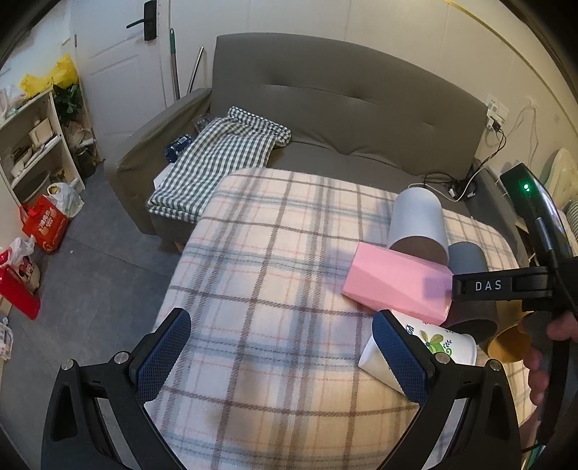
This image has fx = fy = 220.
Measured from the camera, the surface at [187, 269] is 21.0 cm away.
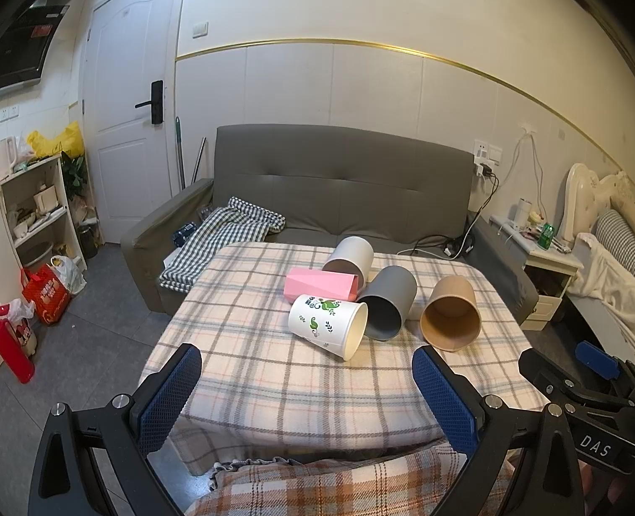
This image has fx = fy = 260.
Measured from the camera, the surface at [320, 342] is 28.9 cm away.
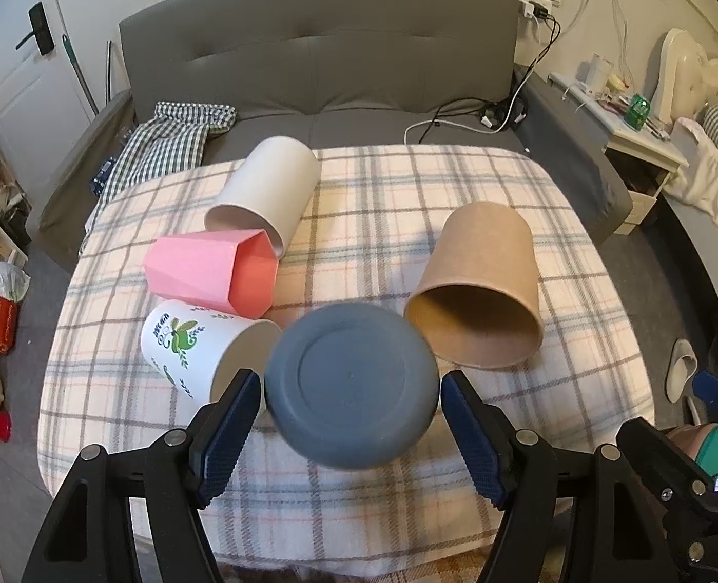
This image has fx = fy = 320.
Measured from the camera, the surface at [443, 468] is 17.7 cm away.
